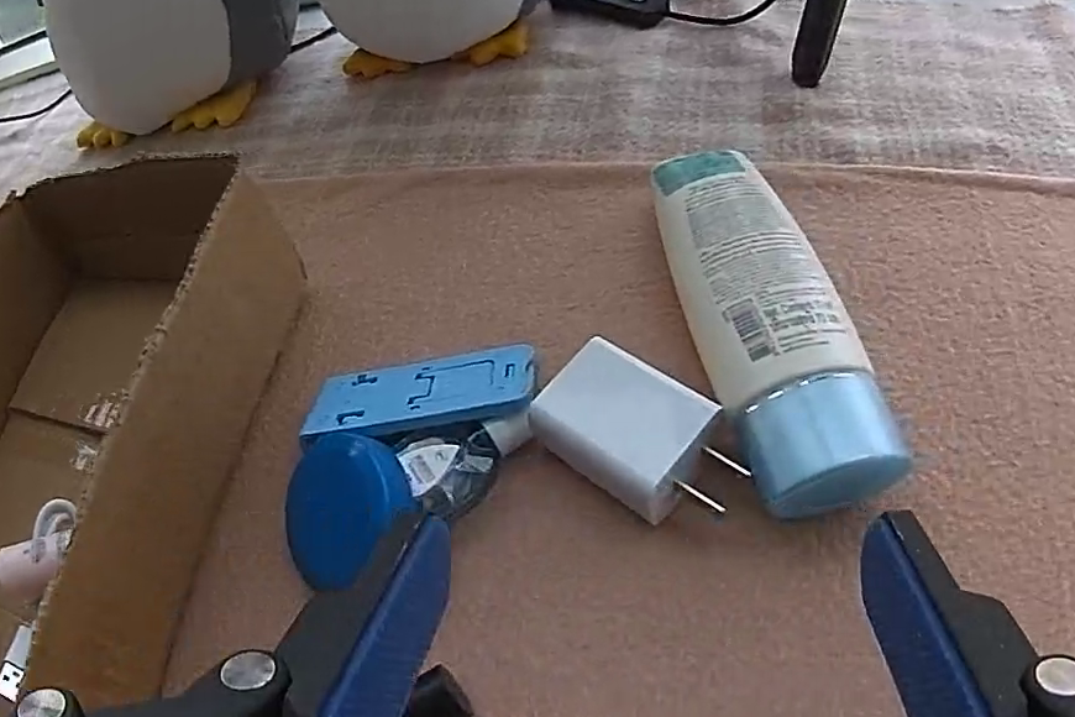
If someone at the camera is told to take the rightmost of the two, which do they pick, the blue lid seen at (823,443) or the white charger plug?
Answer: the blue lid
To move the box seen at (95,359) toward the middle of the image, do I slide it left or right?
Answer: right
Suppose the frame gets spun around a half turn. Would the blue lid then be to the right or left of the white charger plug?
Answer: left
